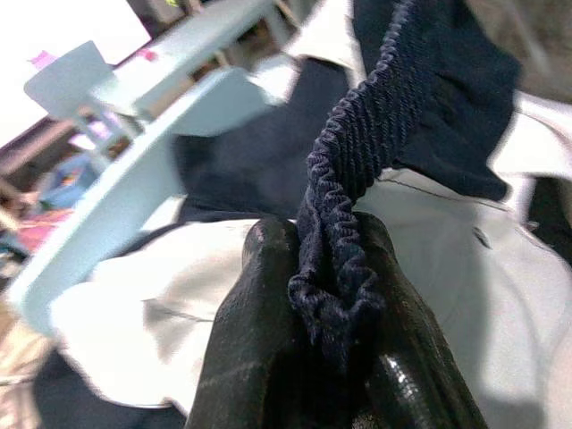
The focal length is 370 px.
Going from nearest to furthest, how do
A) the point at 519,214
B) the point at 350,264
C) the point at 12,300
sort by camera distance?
the point at 350,264
the point at 519,214
the point at 12,300

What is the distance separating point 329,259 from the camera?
0.07 meters

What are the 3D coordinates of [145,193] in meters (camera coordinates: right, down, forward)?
(-0.151, -0.021, 0.381)

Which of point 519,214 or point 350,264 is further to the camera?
point 519,214

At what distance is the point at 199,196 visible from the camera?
284 mm

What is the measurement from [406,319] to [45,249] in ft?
1.22

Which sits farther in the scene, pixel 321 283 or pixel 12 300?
pixel 12 300

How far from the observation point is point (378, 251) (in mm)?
70

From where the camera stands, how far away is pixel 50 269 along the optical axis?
33.0 centimetres

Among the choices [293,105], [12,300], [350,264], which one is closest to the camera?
[350,264]

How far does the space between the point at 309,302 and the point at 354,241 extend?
1.6 cm

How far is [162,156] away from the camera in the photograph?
1.288ft

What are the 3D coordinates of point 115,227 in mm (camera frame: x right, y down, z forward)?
(-174, 14, 363)

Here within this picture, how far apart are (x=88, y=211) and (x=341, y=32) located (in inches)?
11.27

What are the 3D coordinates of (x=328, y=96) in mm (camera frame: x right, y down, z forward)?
(25, -76, 233)

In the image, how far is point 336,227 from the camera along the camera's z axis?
0.233 feet

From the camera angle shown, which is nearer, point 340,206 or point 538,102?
point 340,206

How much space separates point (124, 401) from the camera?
187 millimetres

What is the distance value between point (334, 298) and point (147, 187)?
36.1 cm

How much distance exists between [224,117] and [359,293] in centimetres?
41.5

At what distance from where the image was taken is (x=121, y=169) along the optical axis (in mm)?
375

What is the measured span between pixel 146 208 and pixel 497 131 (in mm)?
325

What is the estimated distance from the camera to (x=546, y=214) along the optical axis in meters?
0.21
